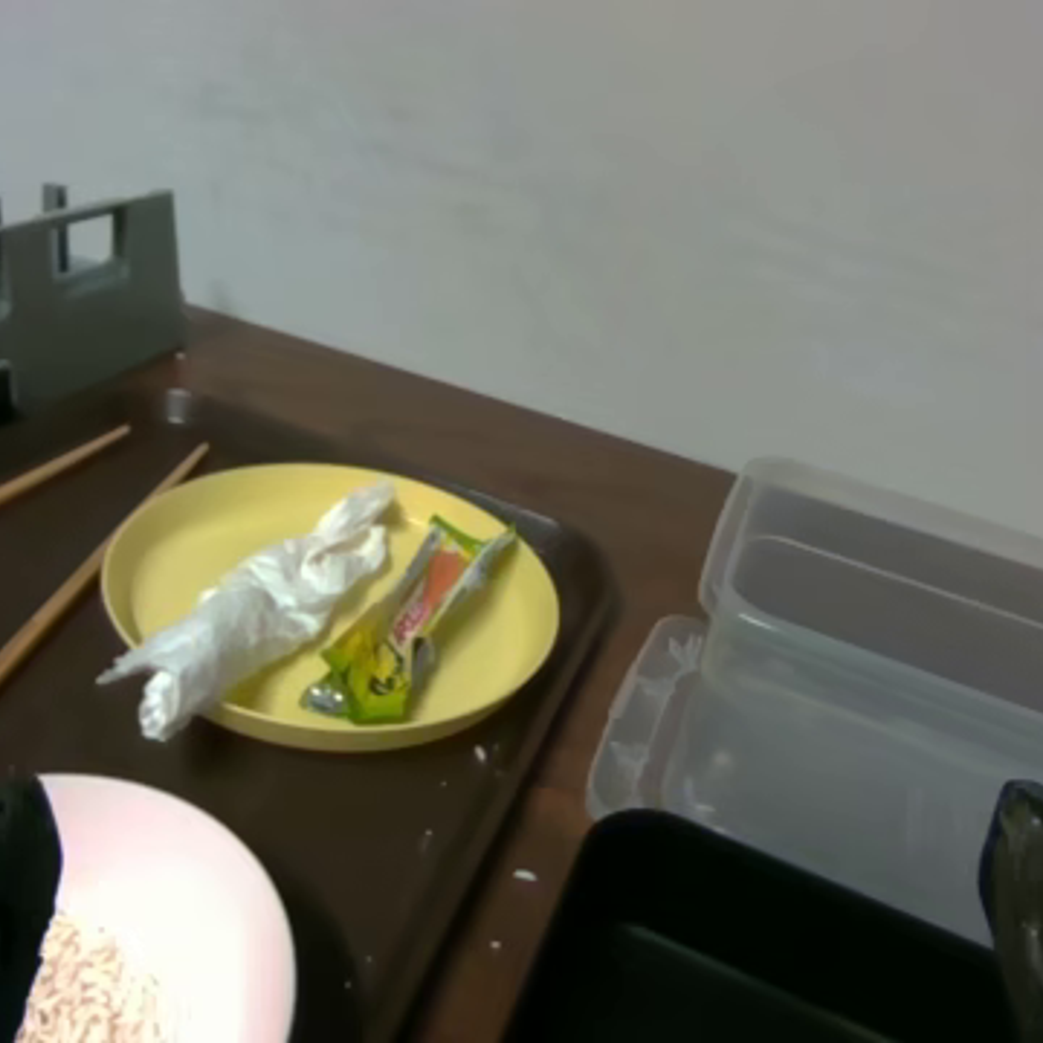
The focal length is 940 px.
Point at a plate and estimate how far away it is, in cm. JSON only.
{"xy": [221, 517], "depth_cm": 43.0}
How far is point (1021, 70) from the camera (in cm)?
48.1
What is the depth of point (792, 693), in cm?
28.3
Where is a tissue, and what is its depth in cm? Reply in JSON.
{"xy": [262, 612], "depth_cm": 36.0}
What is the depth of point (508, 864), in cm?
30.6
